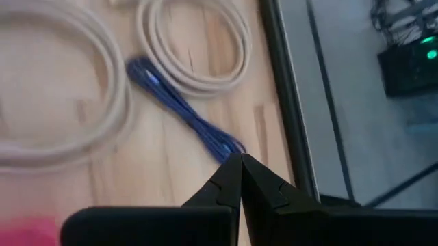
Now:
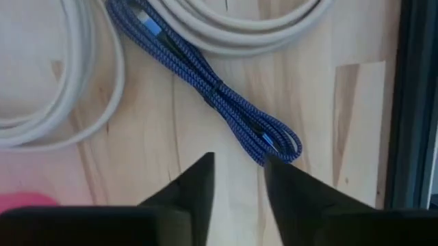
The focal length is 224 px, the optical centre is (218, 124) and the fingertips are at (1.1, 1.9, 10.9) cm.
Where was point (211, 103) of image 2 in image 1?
[193, 126]
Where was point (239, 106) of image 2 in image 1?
[208, 127]
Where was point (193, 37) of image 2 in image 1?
[179, 85]
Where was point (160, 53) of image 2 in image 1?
[161, 95]
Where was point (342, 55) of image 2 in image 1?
[255, 100]
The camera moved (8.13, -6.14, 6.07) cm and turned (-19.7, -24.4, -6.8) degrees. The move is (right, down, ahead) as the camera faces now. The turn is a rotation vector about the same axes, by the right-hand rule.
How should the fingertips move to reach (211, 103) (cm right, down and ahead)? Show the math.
Match in image 1: (193, 126)
Lens distortion: small
With the camera's turn undone = (193, 126) rotated by (19.7, 24.4, 6.8) degrees = (298, 46)
Parallax in x = 298 - 211 = 87 px
Pixels from centre = 298 - 218 = 80 px
Depth = (focal length · move right - pixels from centre · move ahead) / parallax = (224 · 8.13 - 80 · 6.07) / 87 = (1821.12 - 485.6) / 87 = 1335.52 / 87 = 15.4 cm
Right of the camera = (x - centre x) · depth / focal length = (211 - 218) · 15.4 / 224 = -0.5 cm
Down from the camera = (y - centre y) · depth / focal length = (103 - 124) · 15.4 / 224 = -1.4 cm
Offset = (right, down, depth) - fingertips = (-0.5, -1.4, 15.4) - (1.1, 1.9, 10.9) = (-1.6, -3.3, 4.5) cm
Would closing now pinch that exact spot? no
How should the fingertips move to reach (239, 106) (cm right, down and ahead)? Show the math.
Match in image 1: (208, 127)
Lens distortion: small
With the camera's turn undone = (208, 127) rotated by (19.7, 24.4, 6.8) degrees = (316, 48)
Parallax in x = 316 - 239 = 77 px
Pixels from centre = 316 - 218 = 98 px
Depth = (focal length · move right - pixels from centre · move ahead) / parallax = (224 · 8.13 - 98 · 6.07) / 77 = (1821.12 - 594.86) / 77 = 1226.26 / 77 = 15.9 cm
Right of the camera = (x - centre x) · depth / focal length = (239 - 218) · 15.9 / 224 = 1.5 cm
Down from the camera = (y - centre y) · depth / focal length = (106 - 124) · 15.9 / 224 = -1.3 cm
Offset = (right, down, depth) - fingertips = (1.5, -1.3, 15.9) - (1.1, 1.9, 10.9) = (0.4, -3.2, 5.0) cm
Would closing now pinch that exact spot? no
